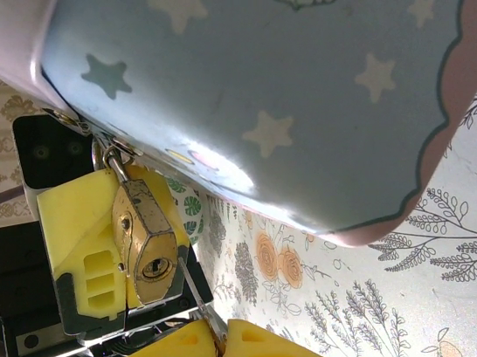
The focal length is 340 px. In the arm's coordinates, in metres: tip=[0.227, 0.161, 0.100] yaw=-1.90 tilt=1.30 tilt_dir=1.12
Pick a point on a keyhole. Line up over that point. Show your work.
Keyhole: pixel (155, 268)
Where the gripper would land: (468, 285)
Error right in the image ≈ -0.016 m
Error up in the image ≈ 0.016 m
Image right, in the arm's axes = (cos(yaw), sin(yaw)) = (cos(-1.90), sin(-1.90)) = (-0.323, -0.946)
Image up, in the arm's axes = (-sin(yaw), cos(yaw)) = (0.946, -0.323)
Move = error right * image right + error up * image up = -0.016 * (-0.323, -0.946) + 0.016 * (0.946, -0.323) = (0.020, 0.010) m
Goal = tip + move = (0.227, 0.161) + (0.020, 0.010) = (0.247, 0.171) m
Distance to move = sqrt(0.020^2 + 0.010^2) = 0.022 m
Lined up before moving (within 0.02 m)? 0.022 >= 0.02, so no
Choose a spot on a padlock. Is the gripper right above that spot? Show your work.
Padlock: pixel (146, 237)
Where the gripper would land: (468, 285)
Error right in the image ≈ -0.012 m
Error up in the image ≈ 0.026 m
Image right, in the arm's axes = (cos(yaw), sin(yaw)) = (cos(-1.90), sin(-1.90)) = (-0.323, -0.946)
Image up, in the arm's axes = (-sin(yaw), cos(yaw)) = (0.946, -0.323)
Move = error right * image right + error up * image up = -0.012 * (-0.323, -0.946) + 0.026 * (0.946, -0.323) = (0.028, 0.003) m
Goal = tip + move = (0.227, 0.161) + (0.028, 0.003) = (0.255, 0.164) m
Distance to move = sqrt(0.028^2 + 0.003^2) = 0.028 m
Lined up (within 0.02 m)? 0.028 >= 0.02, so no
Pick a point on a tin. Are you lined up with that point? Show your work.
Tin: pixel (281, 105)
Where the gripper would land: (468, 285)
Error right in the image ≈ 0.032 m, after correcting for the viewing angle (in raw pixels, the point is left of the landing spot)
Error up in the image ≈ 0.062 m
Image right, in the arm's axes = (cos(yaw), sin(yaw)) = (cos(-1.90), sin(-1.90)) = (-0.323, -0.946)
Image up, in the arm's axes = (-sin(yaw), cos(yaw)) = (0.946, -0.323)
Move = error right * image right + error up * image up = 0.032 * (-0.323, -0.946) + 0.062 * (0.946, -0.323) = (0.048, -0.050) m
Goal = tip + move = (0.227, 0.161) + (0.048, -0.050) = (0.275, 0.111) m
Distance to move = sqrt(0.048^2 + (-0.050)^2) = 0.069 m
Lined up (within 0.02 m)? 0.069 >= 0.02, so no
